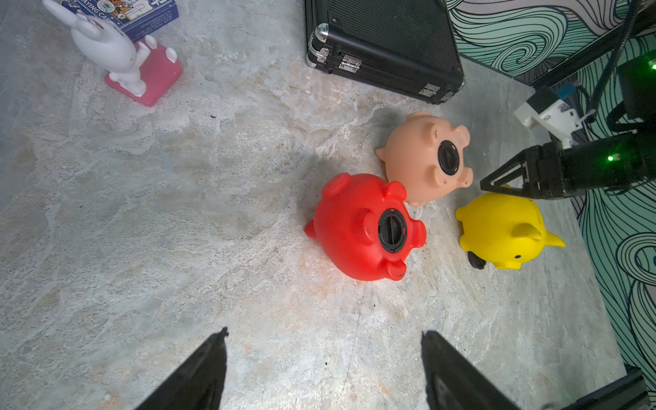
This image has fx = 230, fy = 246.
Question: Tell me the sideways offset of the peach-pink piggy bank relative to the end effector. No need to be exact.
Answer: Right by 127 mm

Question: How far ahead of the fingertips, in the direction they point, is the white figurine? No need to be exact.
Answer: 174 mm

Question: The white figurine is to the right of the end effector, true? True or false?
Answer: False

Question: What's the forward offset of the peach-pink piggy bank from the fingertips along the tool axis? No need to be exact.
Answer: 229 mm

